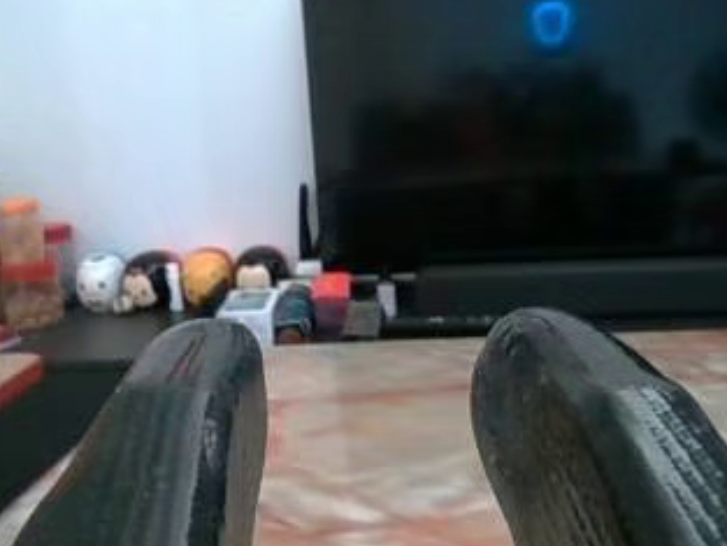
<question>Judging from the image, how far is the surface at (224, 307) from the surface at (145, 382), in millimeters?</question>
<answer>1345 millimetres</answer>
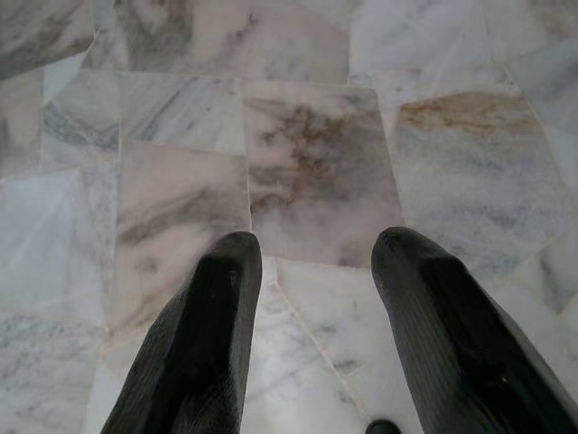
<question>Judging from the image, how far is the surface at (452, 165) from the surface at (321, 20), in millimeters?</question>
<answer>491 millimetres</answer>
